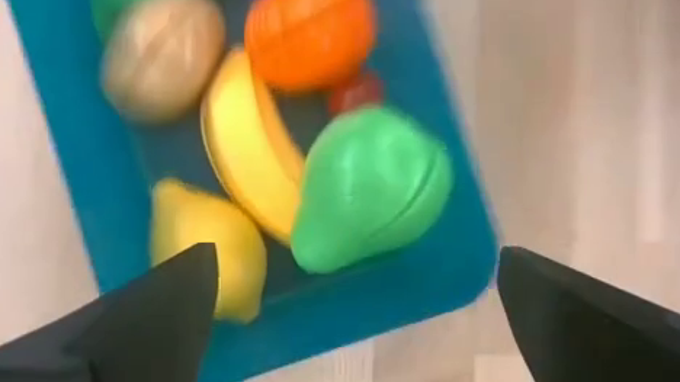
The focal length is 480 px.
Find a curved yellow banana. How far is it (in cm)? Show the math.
Location: (257, 159)
Opposite edges: (215, 169), (286, 132)
Apparent size = sqrt((286 - 215)^2 + (169 - 132)^2) = 80 px
Physical size: about 3.2 cm
Distance from the camera = focal length * physical size / apparent size = 480 * 3.2 / 80 = 19.2 cm
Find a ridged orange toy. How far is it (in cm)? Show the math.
Location: (311, 21)
Opposite edges: (250, 56), (373, 3)
Apparent size = sqrt((373 - 250)^2 + (56 - 3)^2) = 134 px
Physical size: about 5.0 cm
Distance from the camera = focal length * physical size / apparent size = 480 * 5.0 / 134 = 17.9 cm
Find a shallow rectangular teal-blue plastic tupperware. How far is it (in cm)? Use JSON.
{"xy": [324, 311], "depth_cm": 19.6}
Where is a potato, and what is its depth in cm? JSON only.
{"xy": [163, 51], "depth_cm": 17.5}
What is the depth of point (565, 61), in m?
0.232
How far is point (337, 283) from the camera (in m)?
0.213
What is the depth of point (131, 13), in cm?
17.2
